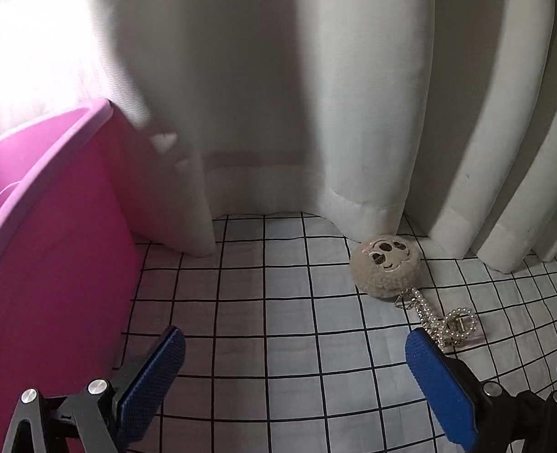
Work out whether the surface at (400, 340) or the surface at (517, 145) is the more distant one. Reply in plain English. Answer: Of the surface at (400, 340) and the surface at (517, 145), the one sitting further away is the surface at (400, 340).
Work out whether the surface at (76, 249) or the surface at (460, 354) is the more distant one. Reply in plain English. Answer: Of the surface at (76, 249) and the surface at (460, 354), the one sitting further away is the surface at (460, 354).
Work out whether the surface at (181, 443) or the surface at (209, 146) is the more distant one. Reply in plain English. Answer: Of the surface at (181, 443) and the surface at (209, 146), the one sitting further away is the surface at (209, 146).
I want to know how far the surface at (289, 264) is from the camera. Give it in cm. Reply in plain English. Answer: In this image, the depth of the surface at (289, 264) is roughly 29.9cm.
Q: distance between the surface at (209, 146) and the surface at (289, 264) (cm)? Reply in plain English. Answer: The distance from the surface at (209, 146) to the surface at (289, 264) is 15.3cm.
